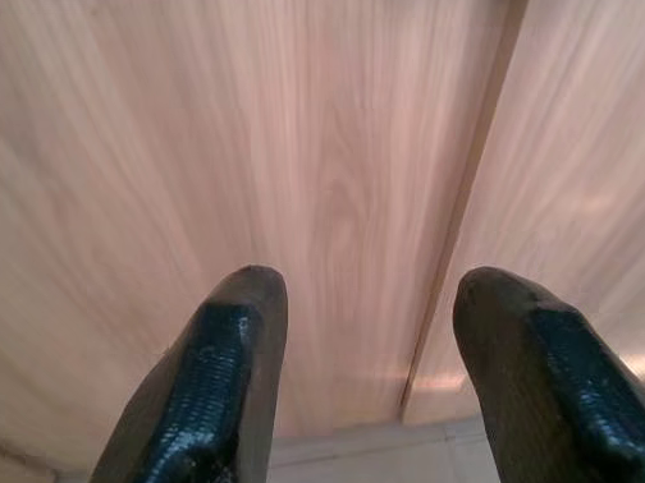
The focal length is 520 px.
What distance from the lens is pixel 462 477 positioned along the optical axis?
29.20 inches

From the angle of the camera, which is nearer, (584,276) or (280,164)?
(280,164)

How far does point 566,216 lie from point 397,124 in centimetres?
17.1

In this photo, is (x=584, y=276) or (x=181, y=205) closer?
(x=181, y=205)

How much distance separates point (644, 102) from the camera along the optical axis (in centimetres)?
30.1

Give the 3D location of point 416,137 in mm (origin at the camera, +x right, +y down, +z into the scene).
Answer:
(56, -62, 312)

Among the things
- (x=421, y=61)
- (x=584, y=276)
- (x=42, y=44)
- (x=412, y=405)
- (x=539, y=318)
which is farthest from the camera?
(x=412, y=405)

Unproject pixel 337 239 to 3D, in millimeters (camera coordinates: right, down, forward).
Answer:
(11, -1, 388)

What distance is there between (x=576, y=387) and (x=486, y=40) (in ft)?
0.783

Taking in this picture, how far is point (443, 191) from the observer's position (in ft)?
1.171

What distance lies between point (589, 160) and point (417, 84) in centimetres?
13.9

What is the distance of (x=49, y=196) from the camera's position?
0.310 m

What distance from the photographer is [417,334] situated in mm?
545

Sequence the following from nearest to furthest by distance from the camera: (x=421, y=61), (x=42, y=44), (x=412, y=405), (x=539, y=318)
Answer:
(x=539, y=318) < (x=42, y=44) < (x=421, y=61) < (x=412, y=405)

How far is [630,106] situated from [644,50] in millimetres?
42

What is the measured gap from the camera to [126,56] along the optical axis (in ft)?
0.800

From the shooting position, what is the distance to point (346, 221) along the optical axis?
37.2 centimetres

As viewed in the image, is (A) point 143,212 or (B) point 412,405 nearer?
(A) point 143,212

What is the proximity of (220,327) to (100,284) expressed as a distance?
1.176 ft

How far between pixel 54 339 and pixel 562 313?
46.3 centimetres

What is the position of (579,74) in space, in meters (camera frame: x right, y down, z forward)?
(0.136, -0.089, 0.275)

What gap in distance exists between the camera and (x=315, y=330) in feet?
1.671

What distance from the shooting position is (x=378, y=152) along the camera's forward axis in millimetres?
319
